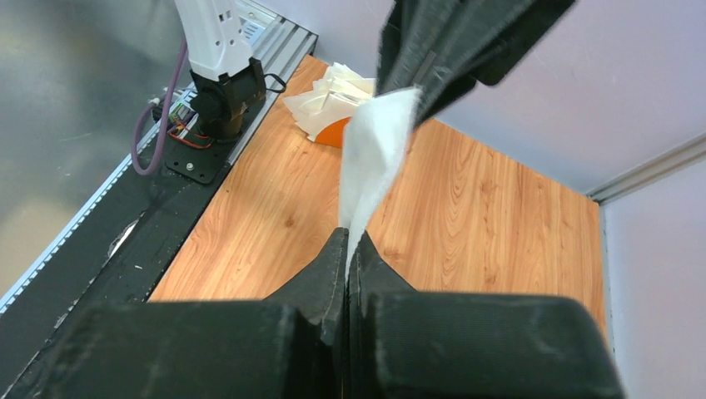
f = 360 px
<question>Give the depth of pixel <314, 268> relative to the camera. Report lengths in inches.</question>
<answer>Pixel <314, 268> sits about 4.0 inches away.</answer>
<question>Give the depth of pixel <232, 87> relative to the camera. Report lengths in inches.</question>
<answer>Pixel <232, 87> sits about 17.3 inches away.</answer>
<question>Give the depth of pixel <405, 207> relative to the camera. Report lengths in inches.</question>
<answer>Pixel <405, 207> sits about 24.4 inches away.</answer>
